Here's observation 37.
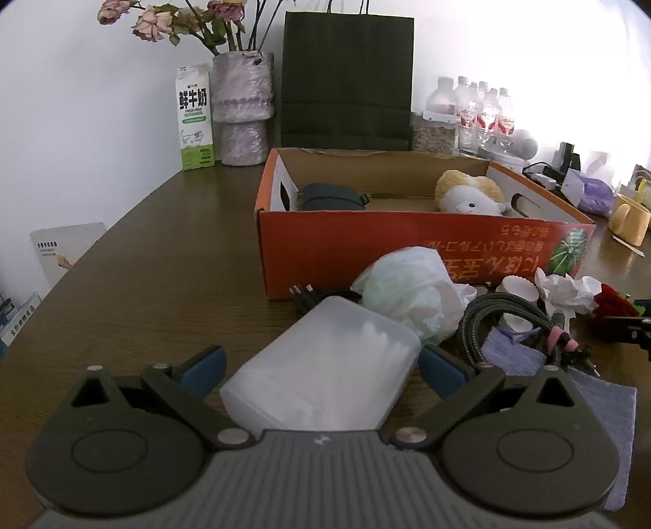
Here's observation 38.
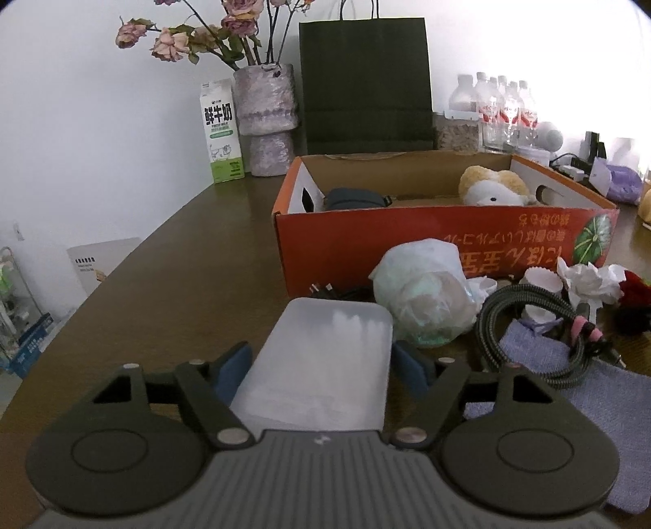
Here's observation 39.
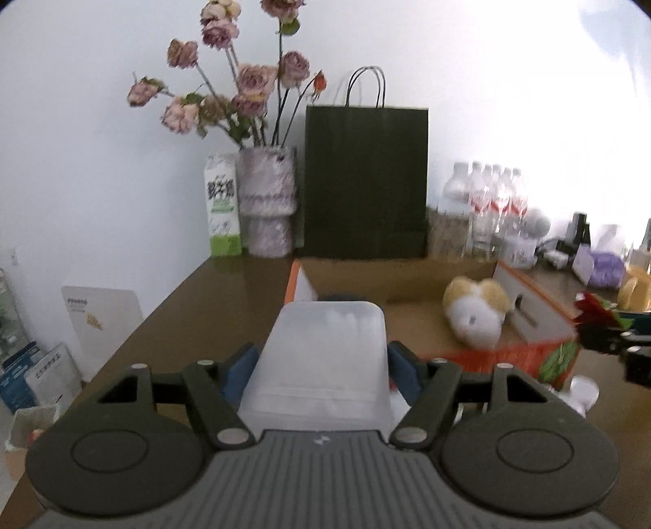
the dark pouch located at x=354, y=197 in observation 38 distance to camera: 335 millimeters
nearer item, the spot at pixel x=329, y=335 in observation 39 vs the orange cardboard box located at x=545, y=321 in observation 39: the spot at pixel x=329, y=335 in observation 39
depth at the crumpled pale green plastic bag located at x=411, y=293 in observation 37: 153 millimeters
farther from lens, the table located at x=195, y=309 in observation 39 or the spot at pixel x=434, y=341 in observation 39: the table located at x=195, y=309 in observation 39
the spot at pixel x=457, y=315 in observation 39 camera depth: 350 millimeters
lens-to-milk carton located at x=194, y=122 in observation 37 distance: 539 millimeters
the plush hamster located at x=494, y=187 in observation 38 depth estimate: 297 millimeters
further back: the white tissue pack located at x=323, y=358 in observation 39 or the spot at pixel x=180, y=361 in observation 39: the spot at pixel x=180, y=361 in observation 39
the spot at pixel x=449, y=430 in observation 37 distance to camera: 61 millimeters
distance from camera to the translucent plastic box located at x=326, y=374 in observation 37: 122 millimeters
